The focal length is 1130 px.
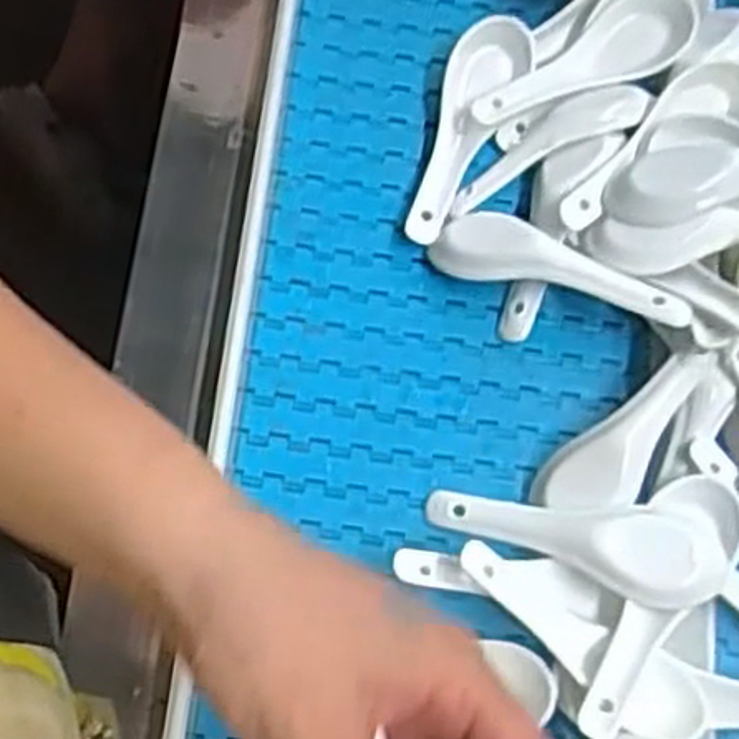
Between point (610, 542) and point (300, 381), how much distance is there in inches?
6.10

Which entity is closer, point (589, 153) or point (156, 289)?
point (156, 289)

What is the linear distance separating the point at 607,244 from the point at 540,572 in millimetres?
154

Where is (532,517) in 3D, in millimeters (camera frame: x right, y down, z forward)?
(70, 64, 492)

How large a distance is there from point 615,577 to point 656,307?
4.83 inches

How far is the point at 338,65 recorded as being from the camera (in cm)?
59.4

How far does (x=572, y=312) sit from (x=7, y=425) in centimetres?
32.5

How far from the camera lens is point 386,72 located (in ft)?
1.954

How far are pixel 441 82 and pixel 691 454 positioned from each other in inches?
9.07

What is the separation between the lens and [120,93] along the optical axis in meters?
1.188

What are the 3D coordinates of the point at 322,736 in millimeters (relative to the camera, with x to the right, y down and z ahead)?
(-12, 90, 273)

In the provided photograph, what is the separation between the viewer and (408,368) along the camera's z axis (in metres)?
0.535

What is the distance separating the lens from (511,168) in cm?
56.4

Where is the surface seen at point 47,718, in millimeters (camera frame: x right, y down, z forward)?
(-97, 106, 332)

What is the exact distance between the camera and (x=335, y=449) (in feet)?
1.690

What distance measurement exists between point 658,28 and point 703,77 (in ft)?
0.132

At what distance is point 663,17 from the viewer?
594 millimetres

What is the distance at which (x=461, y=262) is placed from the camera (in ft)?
1.748

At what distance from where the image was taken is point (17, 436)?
29.9cm
